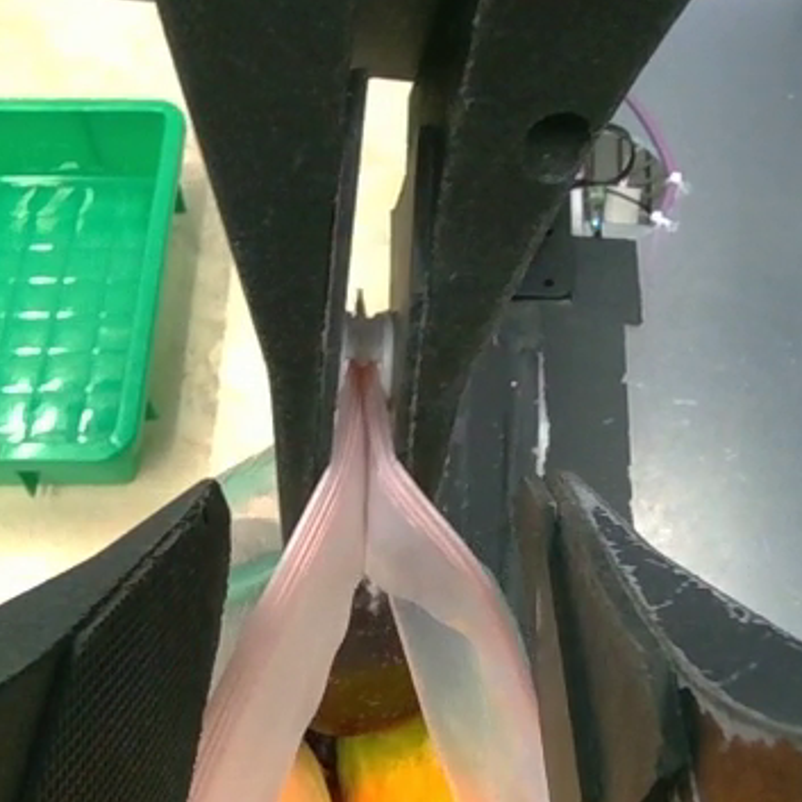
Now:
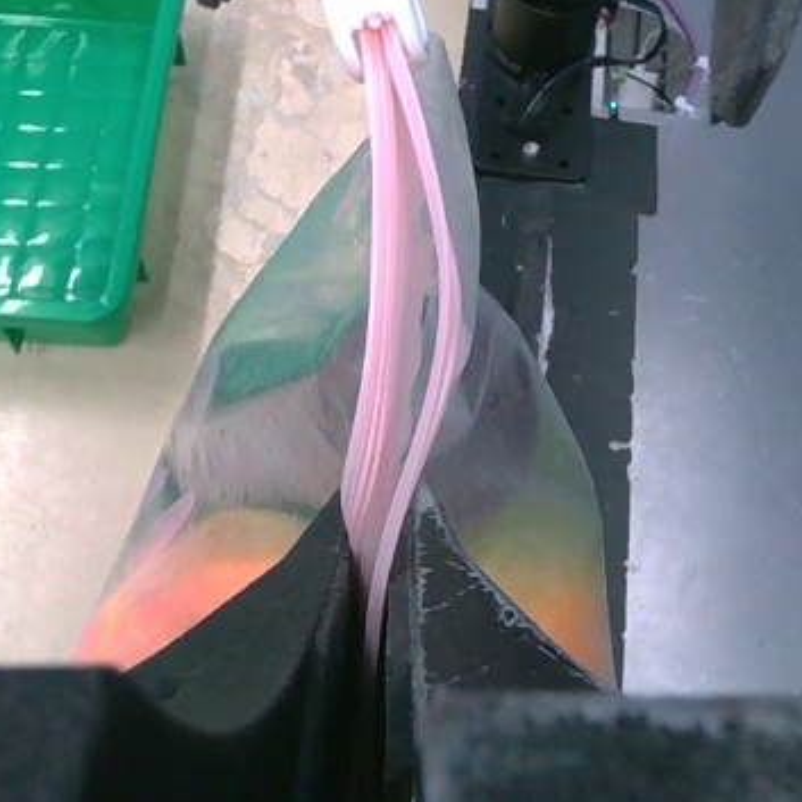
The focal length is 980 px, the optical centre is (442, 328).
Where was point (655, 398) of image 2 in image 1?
[654, 503]
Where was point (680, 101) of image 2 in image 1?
[656, 215]
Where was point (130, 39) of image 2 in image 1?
[133, 192]
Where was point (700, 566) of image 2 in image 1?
hidden
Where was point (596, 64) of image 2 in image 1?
[574, 187]
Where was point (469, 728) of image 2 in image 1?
on the gripper
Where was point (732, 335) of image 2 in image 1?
[724, 435]
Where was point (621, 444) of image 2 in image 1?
hidden
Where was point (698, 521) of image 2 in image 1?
hidden
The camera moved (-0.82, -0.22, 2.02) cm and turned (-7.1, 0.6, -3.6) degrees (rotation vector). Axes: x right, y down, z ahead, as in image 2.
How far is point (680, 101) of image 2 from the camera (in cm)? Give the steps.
In image 1: (656, 215)
Lens distortion: small
With the camera's turn undone = (656, 215) rotated by (7.1, -0.6, 3.6) degrees = (660, 104)
Disparity in x = 660 − 680 = -20 px
Pixels from centre = 660 − 442 = 218 px
Depth = (focal length × move right − pixels from centre × move ahead) / disparity = (980 × (-0.82) − 218 × 2.02) / (-20) = (-803.6 − 440.36) / (-20) = -1243.96 / (-20) = 62.2 cm
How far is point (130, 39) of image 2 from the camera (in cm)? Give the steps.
In image 1: (133, 192)
Lens distortion: small
With the camera's turn undone = (133, 192) rotated by (7.1, -0.6, 3.6) degrees = (127, 44)
Disparity in y = 44 − 39 = 5 px, too small to triangulate
Estimated depth ≈ 59.6 cm
